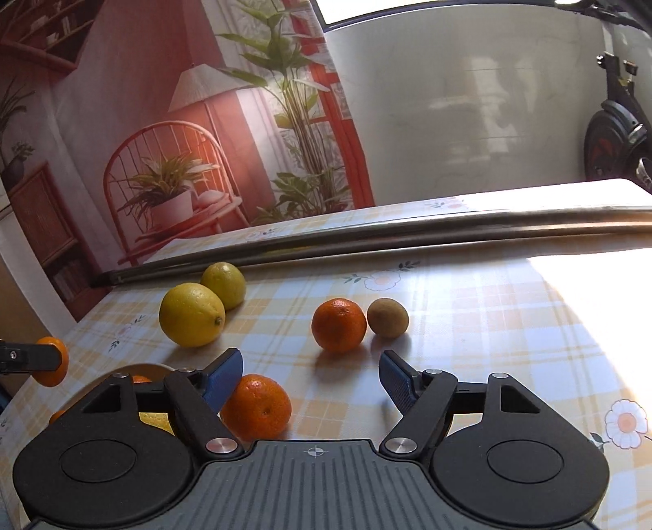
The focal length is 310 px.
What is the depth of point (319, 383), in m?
0.18
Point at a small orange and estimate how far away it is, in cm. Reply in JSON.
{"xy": [338, 326], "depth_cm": 18.7}
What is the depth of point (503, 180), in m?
1.10
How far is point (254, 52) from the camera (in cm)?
77.7
